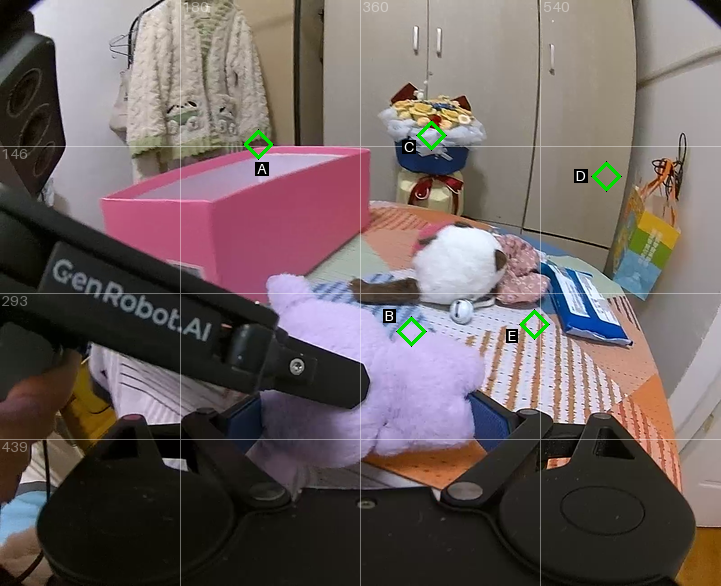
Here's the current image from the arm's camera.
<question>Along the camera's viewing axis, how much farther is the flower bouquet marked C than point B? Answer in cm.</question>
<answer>55.2 centimetres</answer>
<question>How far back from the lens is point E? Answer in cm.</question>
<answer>28.2 centimetres</answer>
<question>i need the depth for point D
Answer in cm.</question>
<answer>80.4 centimetres</answer>
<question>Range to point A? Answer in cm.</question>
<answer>116.3 centimetres</answer>
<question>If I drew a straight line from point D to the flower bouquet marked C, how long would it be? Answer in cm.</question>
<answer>63.6 centimetres</answer>
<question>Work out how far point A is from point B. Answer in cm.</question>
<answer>130.9 centimetres</answer>
